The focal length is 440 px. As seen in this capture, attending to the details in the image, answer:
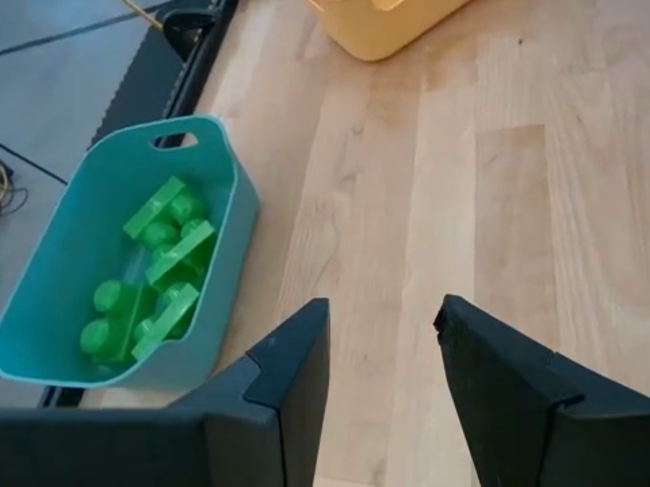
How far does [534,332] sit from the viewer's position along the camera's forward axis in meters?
0.247

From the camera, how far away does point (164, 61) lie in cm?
229.8

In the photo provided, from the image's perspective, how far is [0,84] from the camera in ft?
9.684

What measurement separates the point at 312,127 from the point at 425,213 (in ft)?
0.486

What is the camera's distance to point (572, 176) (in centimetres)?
28.3

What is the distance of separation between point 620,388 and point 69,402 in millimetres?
392

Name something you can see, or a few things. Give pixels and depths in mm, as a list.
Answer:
- teal bin (69,283): 345 mm

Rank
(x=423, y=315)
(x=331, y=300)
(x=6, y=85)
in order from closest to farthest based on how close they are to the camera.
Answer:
(x=423, y=315), (x=331, y=300), (x=6, y=85)

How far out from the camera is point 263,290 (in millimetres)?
335

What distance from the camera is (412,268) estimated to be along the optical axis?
0.970ft

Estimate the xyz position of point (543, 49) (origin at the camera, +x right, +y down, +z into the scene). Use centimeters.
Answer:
(17.6, -15.6, 34.3)

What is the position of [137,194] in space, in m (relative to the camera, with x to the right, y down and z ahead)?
(-0.167, -0.044, 0.399)

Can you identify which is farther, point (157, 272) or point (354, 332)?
point (157, 272)

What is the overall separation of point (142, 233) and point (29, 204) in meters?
2.133

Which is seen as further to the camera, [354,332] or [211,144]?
[211,144]

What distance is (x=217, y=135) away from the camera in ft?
1.107

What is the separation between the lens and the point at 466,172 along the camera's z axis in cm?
31.6

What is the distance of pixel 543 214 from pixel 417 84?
0.548 ft
